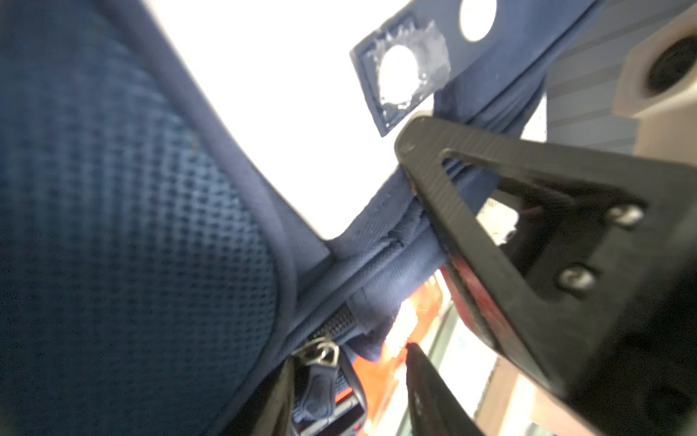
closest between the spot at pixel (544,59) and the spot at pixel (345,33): The spot at pixel (345,33)
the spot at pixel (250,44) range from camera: 5 centimetres
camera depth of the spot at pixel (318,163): 6 centimetres
